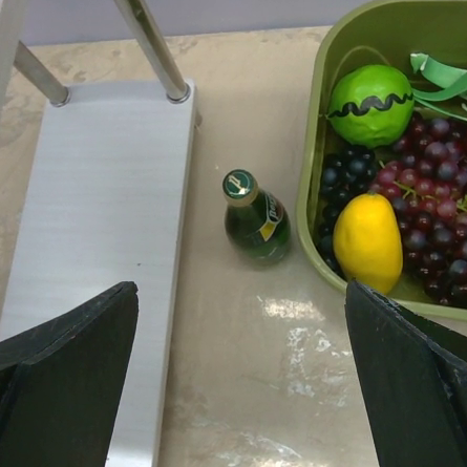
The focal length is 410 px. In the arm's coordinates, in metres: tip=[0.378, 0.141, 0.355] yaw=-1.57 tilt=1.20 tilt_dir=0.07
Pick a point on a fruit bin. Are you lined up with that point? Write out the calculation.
Fruit bin: at (464, 32)
Where the gripper would land if it went straight down: (295, 347)
Error right in the picture ~ 0.178 m
Error up in the picture ~ 0.276 m
Picture right, in the arm's axes = (cos(yaw), sin(yaw)) = (cos(-1.57), sin(-1.57)) = (0.001, -1.000)
Picture up, in the arm's axes = (-sin(yaw), cos(yaw)) = (1.000, 0.001)
Move = error right * picture right + error up * picture up = 0.178 * (0.001, -1.000) + 0.276 * (1.000, 0.001) = (0.276, -0.178) m
Goal = tip + move = (0.378, 0.141) + (0.276, -0.178) = (0.654, -0.037) m
Length of the move = sqrt(0.276**2 + (-0.178)**2) = 0.328 m
Lined up (within 0.02 m)? 0.328 >= 0.02, so no
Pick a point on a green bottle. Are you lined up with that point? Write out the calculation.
Green bottle: at (257, 220)
Where the gripper would land if it went straight down: (295, 347)
Error right in the picture ~ -0.022 m
Error up in the picture ~ 0.102 m
Picture right, in the arm's axes = (cos(yaw), sin(yaw)) = (cos(-1.57), sin(-1.57)) = (0.001, -1.000)
Picture up, in the arm's axes = (-sin(yaw), cos(yaw)) = (1.000, 0.001)
Move = error right * picture right + error up * picture up = -0.022 * (0.001, -1.000) + 0.102 * (1.000, 0.001) = (0.102, 0.022) m
Goal = tip + move = (0.378, 0.141) + (0.102, 0.022) = (0.480, 0.163) m
Length of the move = sqrt(0.102**2 + 0.022**2) = 0.104 m
Lined up (within 0.02 m)? 0.104 >= 0.02, so no
